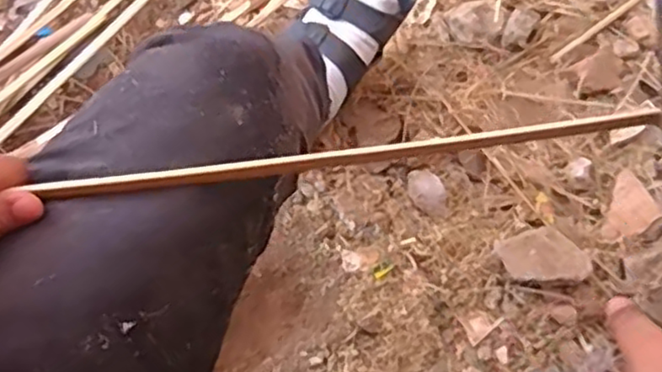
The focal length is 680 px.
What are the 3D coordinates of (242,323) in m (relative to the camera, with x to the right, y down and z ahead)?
(-0.107, 0.168, 0.827)

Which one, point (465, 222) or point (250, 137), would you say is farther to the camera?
point (465, 222)

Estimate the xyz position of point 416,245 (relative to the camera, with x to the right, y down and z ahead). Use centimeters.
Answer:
(10.5, 7.3, 83.7)

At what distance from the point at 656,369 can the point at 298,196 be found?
55.0cm

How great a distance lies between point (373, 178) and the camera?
2.848 ft

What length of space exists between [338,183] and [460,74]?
236 millimetres

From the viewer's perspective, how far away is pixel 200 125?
40.5 centimetres

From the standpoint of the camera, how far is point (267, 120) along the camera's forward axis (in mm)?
431

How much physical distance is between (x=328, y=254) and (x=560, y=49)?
438 mm

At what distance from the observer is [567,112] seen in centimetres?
88.6

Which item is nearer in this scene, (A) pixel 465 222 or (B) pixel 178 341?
(B) pixel 178 341

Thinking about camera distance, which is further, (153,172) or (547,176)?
(547,176)

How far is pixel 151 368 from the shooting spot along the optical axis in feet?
1.377

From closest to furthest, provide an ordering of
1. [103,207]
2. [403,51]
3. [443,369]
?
1. [103,207]
2. [443,369]
3. [403,51]

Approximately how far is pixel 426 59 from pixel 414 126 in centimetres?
11.1

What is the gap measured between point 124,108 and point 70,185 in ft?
0.182

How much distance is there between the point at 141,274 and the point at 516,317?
21.69 inches

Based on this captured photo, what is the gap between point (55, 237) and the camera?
1.288ft

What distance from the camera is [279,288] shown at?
84.0cm

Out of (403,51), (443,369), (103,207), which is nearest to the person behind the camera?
(103,207)

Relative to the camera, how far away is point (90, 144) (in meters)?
0.407

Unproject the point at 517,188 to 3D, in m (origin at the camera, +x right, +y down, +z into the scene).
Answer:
(0.237, 0.004, 0.863)

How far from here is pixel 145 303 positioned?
39.9 centimetres
